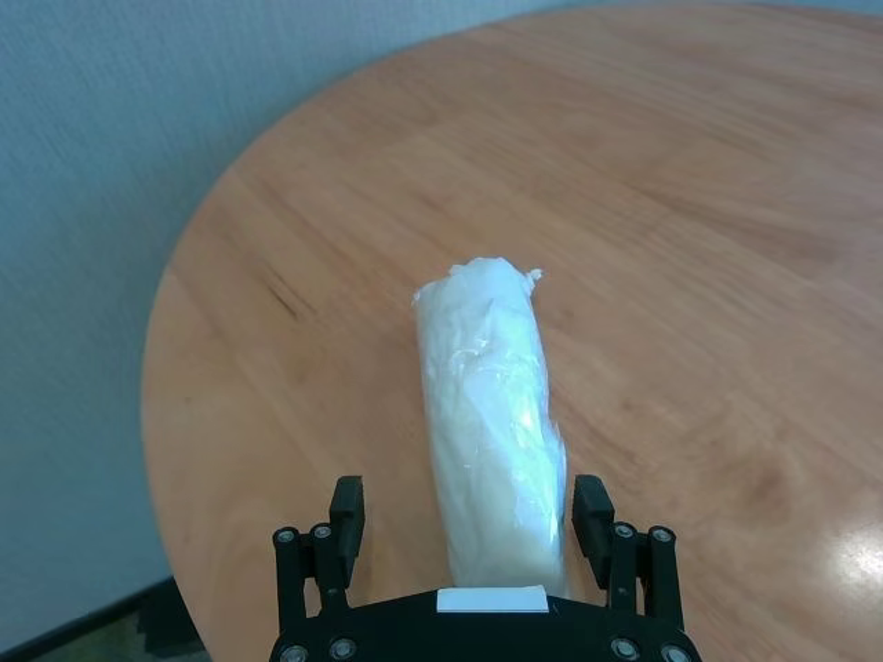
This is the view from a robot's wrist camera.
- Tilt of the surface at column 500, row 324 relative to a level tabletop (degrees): 8
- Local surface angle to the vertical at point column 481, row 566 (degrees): 51
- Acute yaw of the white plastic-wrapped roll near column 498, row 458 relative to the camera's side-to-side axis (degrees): 89
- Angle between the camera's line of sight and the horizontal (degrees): 50
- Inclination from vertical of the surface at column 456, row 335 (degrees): 75
